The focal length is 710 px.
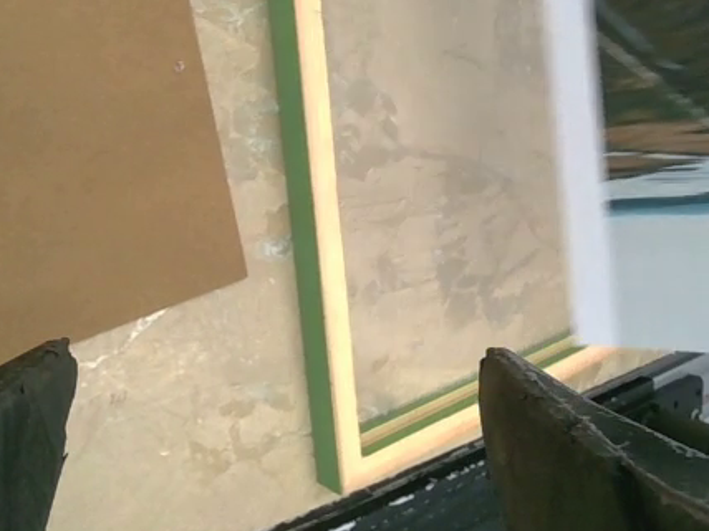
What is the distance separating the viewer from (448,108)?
1.305ft

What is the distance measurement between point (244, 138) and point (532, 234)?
0.22 metres

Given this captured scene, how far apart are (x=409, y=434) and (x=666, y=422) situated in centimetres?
26.0

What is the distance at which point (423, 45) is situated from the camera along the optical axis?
14.90 inches

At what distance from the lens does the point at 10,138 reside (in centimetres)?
24.8

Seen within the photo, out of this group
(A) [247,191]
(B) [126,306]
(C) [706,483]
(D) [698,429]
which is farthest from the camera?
(D) [698,429]

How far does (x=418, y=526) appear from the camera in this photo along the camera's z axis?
43.2 centimetres

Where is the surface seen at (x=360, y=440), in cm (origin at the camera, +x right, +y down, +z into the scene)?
(0.2, 9.4, 38.7)

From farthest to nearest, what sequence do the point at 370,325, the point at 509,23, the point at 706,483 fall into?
the point at 509,23 → the point at 370,325 → the point at 706,483

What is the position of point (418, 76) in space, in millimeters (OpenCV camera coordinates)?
(33, -101, 379)

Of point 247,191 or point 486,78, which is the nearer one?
point 247,191

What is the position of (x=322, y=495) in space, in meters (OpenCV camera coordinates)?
(-0.018, 0.121, 0.376)

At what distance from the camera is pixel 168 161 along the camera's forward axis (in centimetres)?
29.2

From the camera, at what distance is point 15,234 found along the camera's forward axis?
0.25m

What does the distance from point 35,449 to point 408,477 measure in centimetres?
32.4

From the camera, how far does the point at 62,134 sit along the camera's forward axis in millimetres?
260

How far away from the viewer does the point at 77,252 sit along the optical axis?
0.887 ft

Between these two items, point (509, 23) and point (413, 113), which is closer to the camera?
point (413, 113)

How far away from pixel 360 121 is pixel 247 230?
0.274 feet

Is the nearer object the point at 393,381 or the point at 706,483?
the point at 706,483

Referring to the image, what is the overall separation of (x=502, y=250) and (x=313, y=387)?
15.9cm

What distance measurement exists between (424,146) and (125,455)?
8.63 inches

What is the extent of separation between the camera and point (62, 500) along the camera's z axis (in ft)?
0.93
